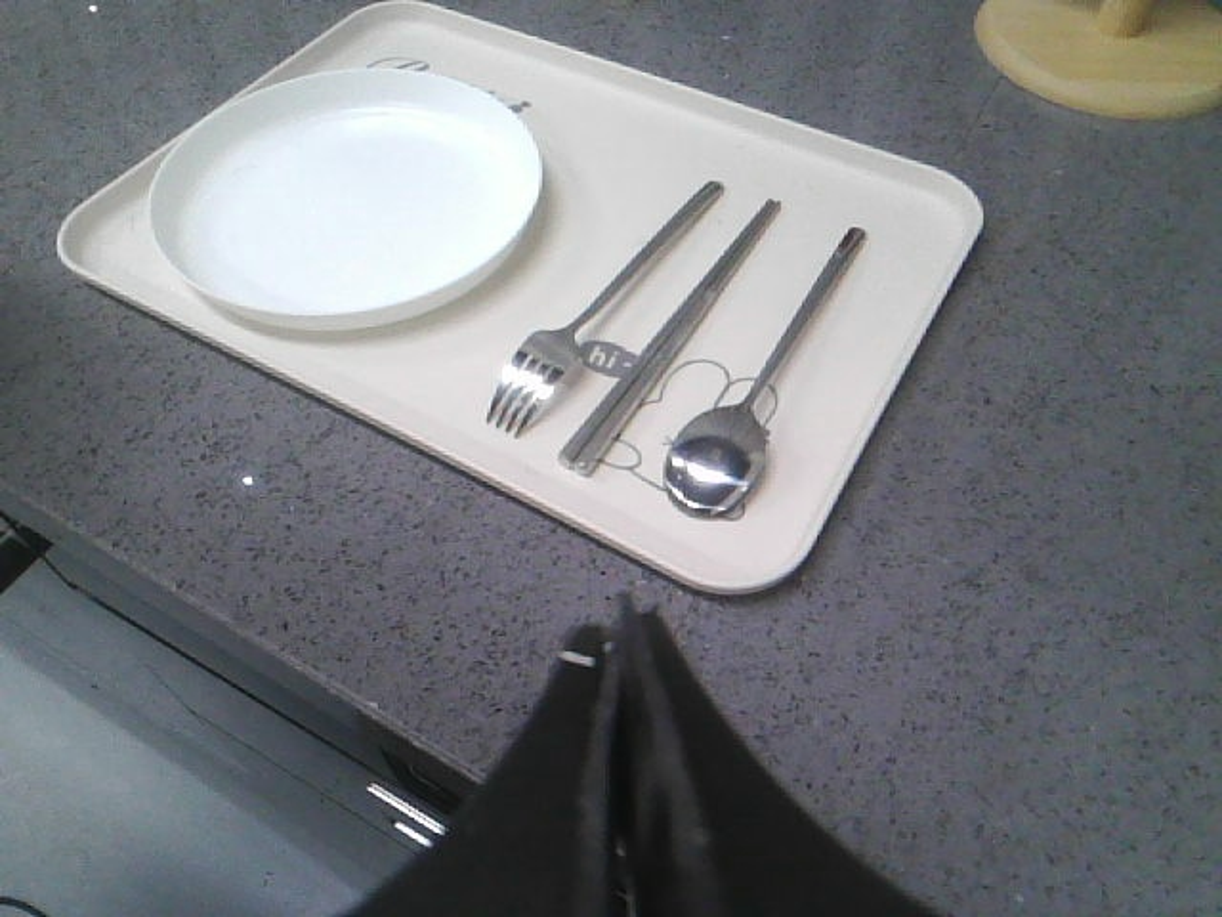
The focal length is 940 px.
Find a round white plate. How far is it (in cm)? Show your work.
Location: (340, 199)
Endpoints: (151, 198), (535, 198)
Span in the image = 535 - 151 = 384 px
Real span ≈ 18.2 cm
Distance = focal length · real span / span in the image = 940 · 18.2 / 384 = 44.6 cm
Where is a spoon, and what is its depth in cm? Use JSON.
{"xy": [718, 453], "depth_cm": 37.0}
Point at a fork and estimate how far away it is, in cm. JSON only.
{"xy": [541, 363], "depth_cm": 39.2}
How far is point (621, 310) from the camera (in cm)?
42.8
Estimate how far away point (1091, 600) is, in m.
0.34
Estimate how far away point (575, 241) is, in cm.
45.4
